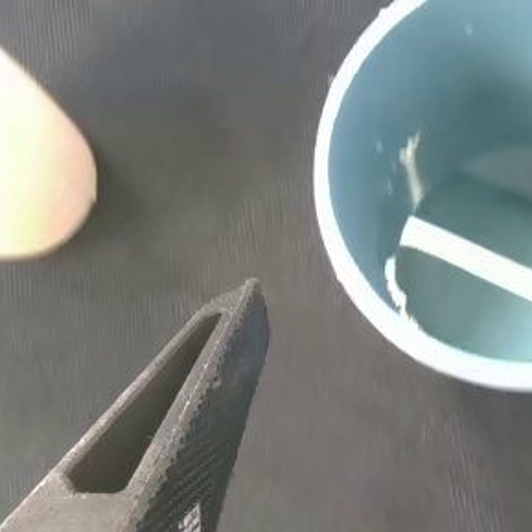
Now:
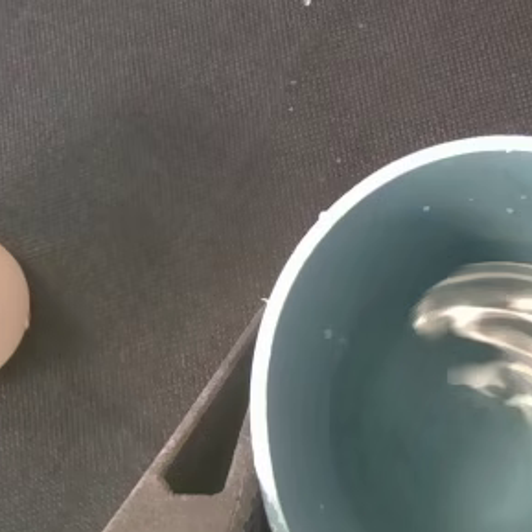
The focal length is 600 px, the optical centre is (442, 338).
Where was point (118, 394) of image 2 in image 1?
[179, 262]
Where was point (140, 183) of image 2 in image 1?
[200, 68]
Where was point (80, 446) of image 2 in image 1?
[143, 308]
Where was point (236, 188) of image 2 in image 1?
[290, 74]
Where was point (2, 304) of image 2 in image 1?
[74, 173]
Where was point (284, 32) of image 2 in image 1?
out of view
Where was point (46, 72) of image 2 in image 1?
out of view
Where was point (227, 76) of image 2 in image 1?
out of view
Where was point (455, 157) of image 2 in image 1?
out of view
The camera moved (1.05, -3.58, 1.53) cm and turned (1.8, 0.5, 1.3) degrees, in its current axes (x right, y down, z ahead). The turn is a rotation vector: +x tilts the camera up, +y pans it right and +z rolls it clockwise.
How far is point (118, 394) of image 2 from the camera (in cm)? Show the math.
In image 1: (179, 262)
Lens distortion: small
Without the rotation = (179, 262) rotated by (-1.8, -0.5, -1.3) degrees = (172, 287)
Disparity in y = 287 - 394 = -107 px
Pixels from centre = 287 - 338 = -51 px
Depth = (focal length * move down - pixels from centre * move ahead) / disparity = (600 * (-3.58) - (-51) * 1.53) / (-107) = (-2148 - (-78.03)) / (-107) = -2069.97 / (-107) = 19.3 cm
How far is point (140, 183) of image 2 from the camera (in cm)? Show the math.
In image 1: (200, 68)
Lens distortion: small
Without the rotation = (200, 68) rotated by (-1.8, -0.5, -1.3) degrees = (191, 95)
Disparity in y = 95 - 183 = -88 px
Pixels from centre = 95 - 338 = -243 px
Depth = (focal length * move down - pixels from centre * move ahead) / disparity = (600 * (-3.58) - (-243) * 1.53) / (-88) = (-2148 - (-371.79)) / (-88) = -1776.21 / (-88) = 20.2 cm
